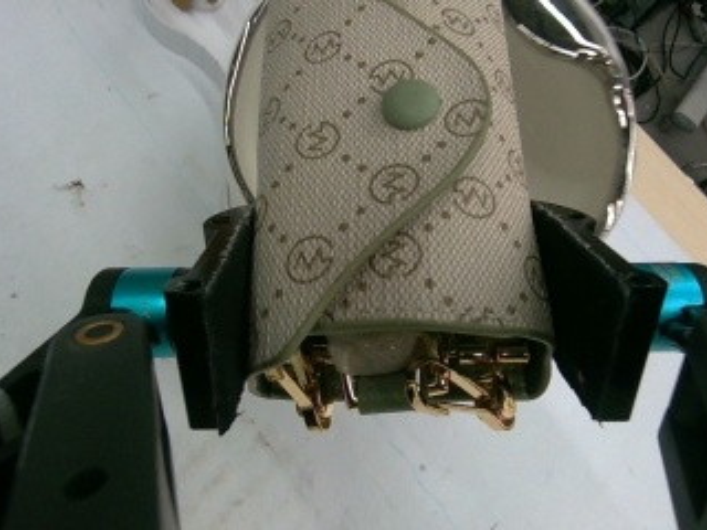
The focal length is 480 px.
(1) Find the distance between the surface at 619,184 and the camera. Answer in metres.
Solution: About 0.13 metres.
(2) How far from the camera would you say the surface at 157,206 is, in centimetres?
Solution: About 21 centimetres.
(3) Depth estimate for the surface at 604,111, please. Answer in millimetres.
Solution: About 134 millimetres.
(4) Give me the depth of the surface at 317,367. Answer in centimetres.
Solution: About 10 centimetres.
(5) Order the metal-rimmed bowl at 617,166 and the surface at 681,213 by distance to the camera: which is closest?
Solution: The metal-rimmed bowl at 617,166.
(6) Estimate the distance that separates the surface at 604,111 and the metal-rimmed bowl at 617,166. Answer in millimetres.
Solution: About 16 millimetres.
